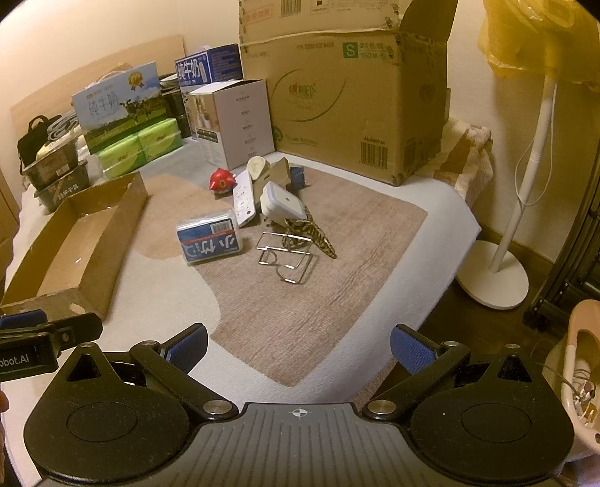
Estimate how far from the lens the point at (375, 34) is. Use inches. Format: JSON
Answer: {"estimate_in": 12.2}
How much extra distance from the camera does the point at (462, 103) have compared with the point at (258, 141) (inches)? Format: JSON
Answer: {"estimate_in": 6.3}
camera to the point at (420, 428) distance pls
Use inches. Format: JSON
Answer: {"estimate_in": 1.9}
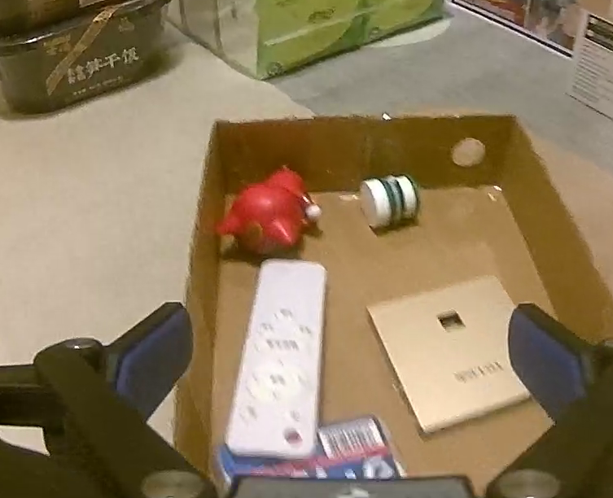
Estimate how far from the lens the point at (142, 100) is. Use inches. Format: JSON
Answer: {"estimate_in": 21.4}
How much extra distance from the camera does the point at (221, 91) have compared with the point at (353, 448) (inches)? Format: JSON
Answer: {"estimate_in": 11.3}
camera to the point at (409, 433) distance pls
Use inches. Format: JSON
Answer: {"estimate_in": 11.9}
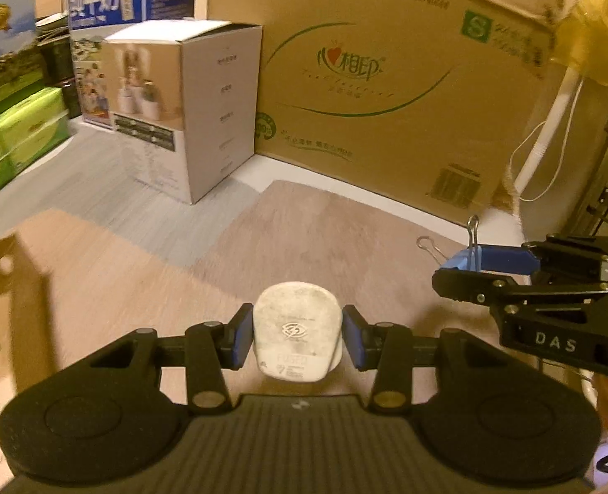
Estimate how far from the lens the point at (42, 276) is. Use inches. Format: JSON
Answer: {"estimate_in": 9.0}
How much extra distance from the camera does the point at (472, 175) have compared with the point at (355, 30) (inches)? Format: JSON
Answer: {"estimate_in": 2.3}
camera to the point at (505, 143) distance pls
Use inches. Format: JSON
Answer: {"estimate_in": 10.7}
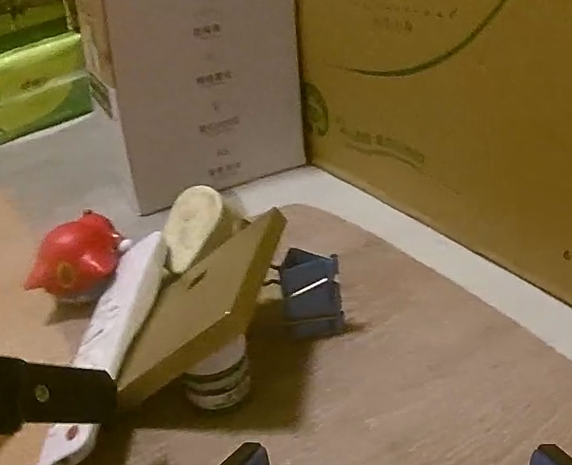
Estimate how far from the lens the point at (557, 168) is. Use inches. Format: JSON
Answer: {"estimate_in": 9.9}
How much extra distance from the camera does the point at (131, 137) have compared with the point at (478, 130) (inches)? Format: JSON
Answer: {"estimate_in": 3.9}
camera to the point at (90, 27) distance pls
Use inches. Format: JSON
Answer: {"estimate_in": 15.3}
